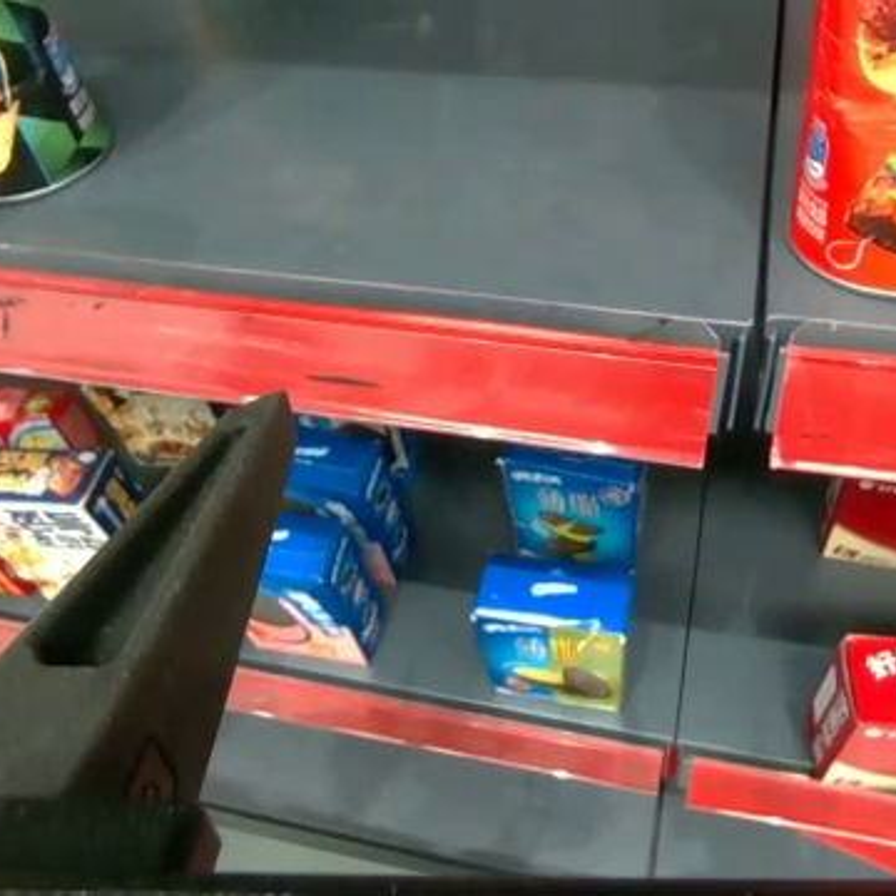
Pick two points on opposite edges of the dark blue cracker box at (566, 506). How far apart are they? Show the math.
Actual size ~ 9.7 cm
Opposite edges: (508, 499), (639, 516)
Size in the image = sqrt((639 - 508)**2 + (516 - 499)**2) = 132 px
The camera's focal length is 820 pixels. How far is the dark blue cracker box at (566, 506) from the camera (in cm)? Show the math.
Depth = focal length * actual size / size in the image = 820 * 9.7 / 132 = 60.3 cm
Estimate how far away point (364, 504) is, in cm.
58.3
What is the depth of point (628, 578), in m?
0.524
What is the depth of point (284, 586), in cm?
54.4
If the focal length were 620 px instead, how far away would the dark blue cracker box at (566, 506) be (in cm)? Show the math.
Depth = focal length * actual size / size in the image = 620 * 9.7 / 132 = 45.6 cm
